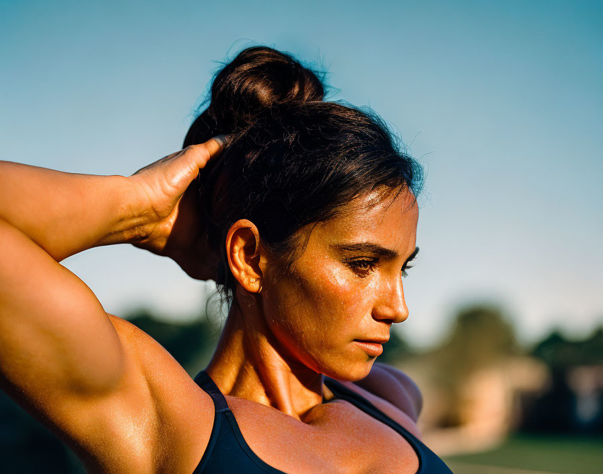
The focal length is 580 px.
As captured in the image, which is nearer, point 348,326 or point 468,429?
point 348,326

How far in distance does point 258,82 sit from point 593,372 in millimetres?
41964

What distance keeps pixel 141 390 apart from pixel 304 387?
827mm

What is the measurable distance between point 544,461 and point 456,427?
44.0 ft

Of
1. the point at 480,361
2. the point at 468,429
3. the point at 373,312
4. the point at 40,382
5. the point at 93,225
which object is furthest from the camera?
the point at 480,361

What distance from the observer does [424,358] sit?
2055 inches

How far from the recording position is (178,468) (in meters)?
1.60

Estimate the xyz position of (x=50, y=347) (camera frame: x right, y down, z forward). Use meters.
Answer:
(-0.57, 0.25, 1.32)

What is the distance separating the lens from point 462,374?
51.8 meters

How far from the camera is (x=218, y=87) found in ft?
7.36

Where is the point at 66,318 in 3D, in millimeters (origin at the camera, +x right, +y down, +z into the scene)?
(-536, 185, 1317)

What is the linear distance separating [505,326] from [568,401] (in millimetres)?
22132

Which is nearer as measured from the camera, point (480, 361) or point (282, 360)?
point (282, 360)

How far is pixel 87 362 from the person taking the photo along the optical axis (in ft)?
4.47

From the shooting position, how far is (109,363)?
1412mm

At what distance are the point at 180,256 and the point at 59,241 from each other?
712 millimetres

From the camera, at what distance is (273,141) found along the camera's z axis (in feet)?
6.73

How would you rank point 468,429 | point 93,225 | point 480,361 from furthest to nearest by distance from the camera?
point 480,361 → point 468,429 → point 93,225

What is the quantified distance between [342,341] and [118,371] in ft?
2.51

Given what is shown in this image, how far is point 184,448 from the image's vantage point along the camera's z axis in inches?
62.7

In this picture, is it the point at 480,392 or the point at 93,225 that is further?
the point at 480,392

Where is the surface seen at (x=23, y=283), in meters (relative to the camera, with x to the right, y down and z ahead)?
(-0.61, 0.10, 1.27)

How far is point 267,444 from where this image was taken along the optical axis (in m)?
1.73
